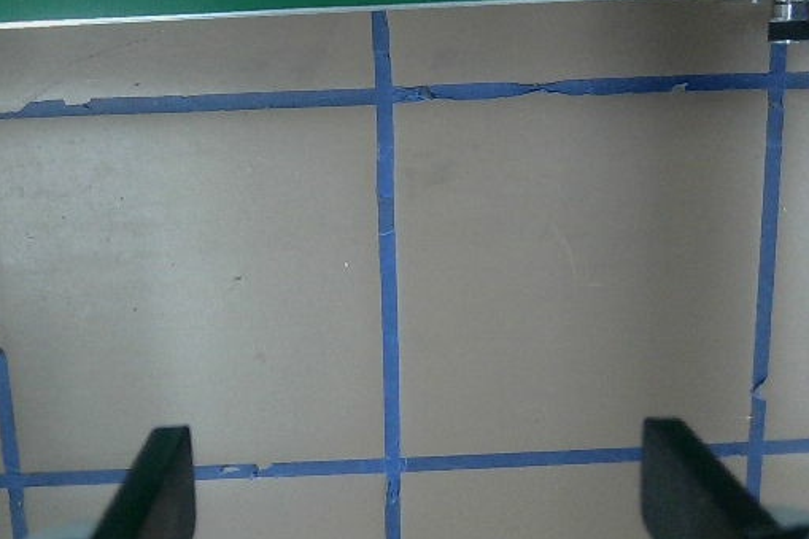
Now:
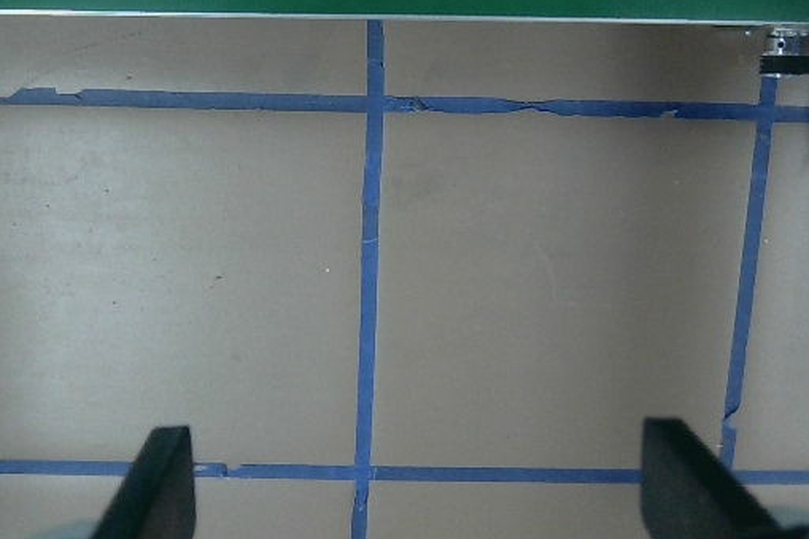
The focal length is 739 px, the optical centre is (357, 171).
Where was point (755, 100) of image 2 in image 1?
[766, 69]
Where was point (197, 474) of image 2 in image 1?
[228, 476]
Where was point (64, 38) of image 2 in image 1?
[69, 49]
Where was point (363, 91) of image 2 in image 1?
[371, 83]
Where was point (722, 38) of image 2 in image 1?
[728, 8]
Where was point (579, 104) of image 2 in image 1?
[588, 83]
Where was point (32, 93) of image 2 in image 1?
[41, 105]
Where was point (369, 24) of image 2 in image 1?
[373, 16]
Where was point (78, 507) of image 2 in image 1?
hidden
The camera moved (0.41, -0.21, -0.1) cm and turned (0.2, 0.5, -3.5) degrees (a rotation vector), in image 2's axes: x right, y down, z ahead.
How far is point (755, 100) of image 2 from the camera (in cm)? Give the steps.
In image 1: (766, 69)
Lens distortion: small
Corrected for the turn = (766, 69) rotated by (-0.2, -0.5, 3.5) degrees = (763, 97)
Disparity in x = 763 − 755 = 8 px, too small to triangulate
Depth ≈ 44.6 cm
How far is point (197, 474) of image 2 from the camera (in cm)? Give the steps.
In image 1: (228, 476)
Lens distortion: small
Corrected for the turn = (228, 476) rotated by (-0.2, -0.5, 3.5) degrees = (203, 471)
Disparity in x = 203 − 197 = 6 px, too small to triangulate
Depth ≈ 48.3 cm
